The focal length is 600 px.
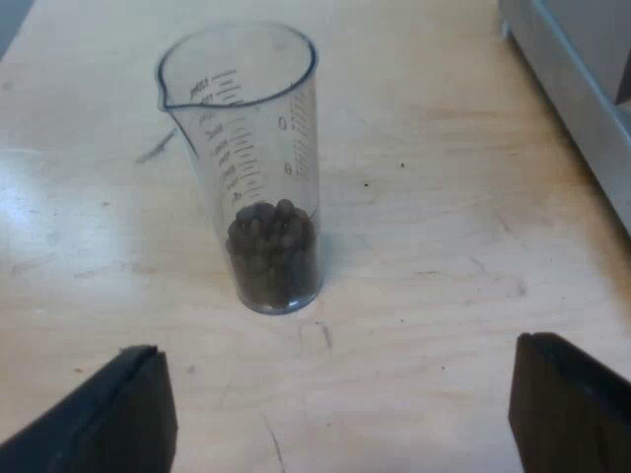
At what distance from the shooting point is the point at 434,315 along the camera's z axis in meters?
0.26

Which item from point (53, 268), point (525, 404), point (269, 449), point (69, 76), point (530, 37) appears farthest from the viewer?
point (69, 76)

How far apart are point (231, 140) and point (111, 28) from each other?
0.33 meters

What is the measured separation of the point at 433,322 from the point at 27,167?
0.25m

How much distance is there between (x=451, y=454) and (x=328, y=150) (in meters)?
0.19

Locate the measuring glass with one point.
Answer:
[251, 148]

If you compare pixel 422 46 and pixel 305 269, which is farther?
pixel 422 46

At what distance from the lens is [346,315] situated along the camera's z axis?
26.3 centimetres

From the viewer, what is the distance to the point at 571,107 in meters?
0.31

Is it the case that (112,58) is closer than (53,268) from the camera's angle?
No

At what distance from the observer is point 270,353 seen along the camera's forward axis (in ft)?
0.83

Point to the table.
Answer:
(444, 256)

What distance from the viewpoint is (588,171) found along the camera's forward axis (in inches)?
12.51

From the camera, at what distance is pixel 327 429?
227mm

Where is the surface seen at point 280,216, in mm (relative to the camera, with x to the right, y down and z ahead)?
(-16, -13, 222)

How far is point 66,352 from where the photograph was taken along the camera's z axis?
0.26 m

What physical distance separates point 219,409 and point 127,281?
86 mm

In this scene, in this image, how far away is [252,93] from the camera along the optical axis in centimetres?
23.2

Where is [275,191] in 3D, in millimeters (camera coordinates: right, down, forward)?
(-17, -21, 212)
